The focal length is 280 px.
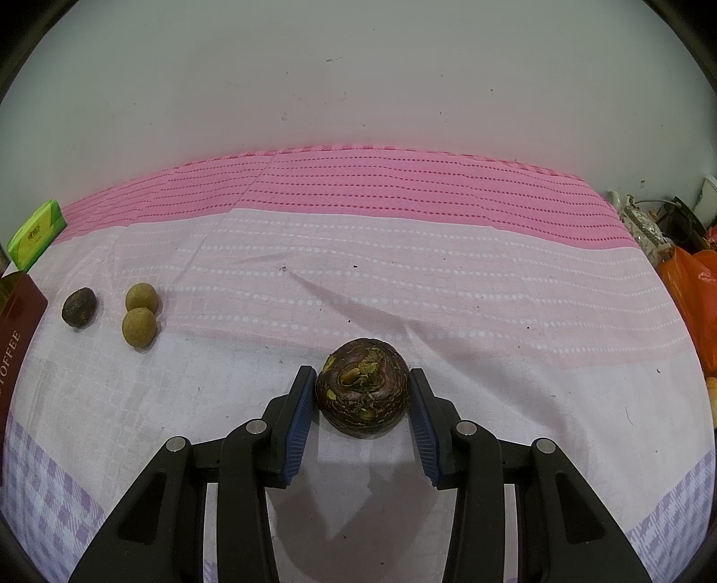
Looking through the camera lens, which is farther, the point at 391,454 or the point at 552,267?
the point at 552,267

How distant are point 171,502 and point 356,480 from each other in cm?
7.3

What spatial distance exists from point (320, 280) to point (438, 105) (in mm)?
269

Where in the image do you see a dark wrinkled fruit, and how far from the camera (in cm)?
(362, 393), 9.5 cm

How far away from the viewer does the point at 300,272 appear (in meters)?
0.163

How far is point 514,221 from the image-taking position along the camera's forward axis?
21.4cm

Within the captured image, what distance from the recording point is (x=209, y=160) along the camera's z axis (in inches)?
11.77

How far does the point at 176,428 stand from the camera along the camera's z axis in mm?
101

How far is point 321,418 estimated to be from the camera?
4.37 inches

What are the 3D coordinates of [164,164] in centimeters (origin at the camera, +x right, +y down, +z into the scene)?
(-29.6, -21.1, 30.5)

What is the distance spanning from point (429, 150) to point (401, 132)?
41 mm

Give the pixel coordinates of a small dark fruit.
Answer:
(79,306)

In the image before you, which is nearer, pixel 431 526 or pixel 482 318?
pixel 431 526

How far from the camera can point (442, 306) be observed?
15.0 cm

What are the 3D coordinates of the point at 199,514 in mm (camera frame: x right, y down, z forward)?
(-42, 55, 47)

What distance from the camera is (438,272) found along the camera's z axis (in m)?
0.168

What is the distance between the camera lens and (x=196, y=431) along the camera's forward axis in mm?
102

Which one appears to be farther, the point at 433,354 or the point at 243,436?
the point at 433,354

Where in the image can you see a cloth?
[403,278]

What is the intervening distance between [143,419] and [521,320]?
22.0 centimetres
